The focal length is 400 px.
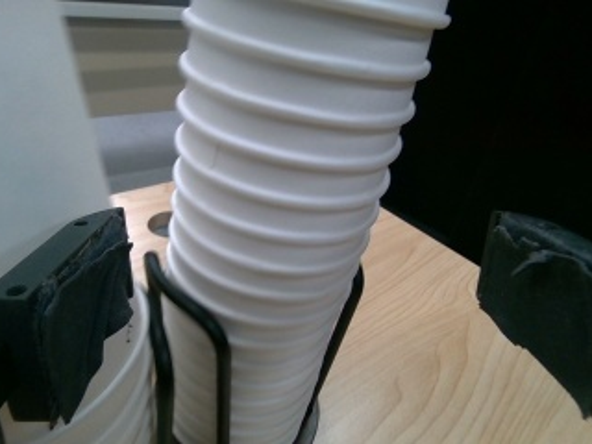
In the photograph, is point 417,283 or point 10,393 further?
point 417,283

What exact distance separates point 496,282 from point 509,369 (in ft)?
0.943

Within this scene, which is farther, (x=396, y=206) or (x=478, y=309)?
(x=396, y=206)

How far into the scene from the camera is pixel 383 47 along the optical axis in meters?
0.114

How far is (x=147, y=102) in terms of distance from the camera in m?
1.558

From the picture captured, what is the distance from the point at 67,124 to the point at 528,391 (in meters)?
0.357

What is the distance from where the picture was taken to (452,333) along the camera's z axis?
0.356 m

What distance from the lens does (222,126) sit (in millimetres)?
125

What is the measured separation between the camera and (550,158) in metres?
0.968

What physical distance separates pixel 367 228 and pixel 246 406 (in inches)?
4.12

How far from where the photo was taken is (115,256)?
85 millimetres

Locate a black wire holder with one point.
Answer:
(222,383)

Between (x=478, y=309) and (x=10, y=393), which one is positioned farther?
(x=478, y=309)

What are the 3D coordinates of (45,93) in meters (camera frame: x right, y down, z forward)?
(-0.053, -0.027, 0.081)

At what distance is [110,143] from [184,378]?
2.112 metres

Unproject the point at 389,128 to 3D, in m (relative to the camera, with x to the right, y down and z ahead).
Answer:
(0.030, -0.030, 0.132)

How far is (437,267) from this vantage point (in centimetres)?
43.4

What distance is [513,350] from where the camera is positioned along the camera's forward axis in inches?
13.87
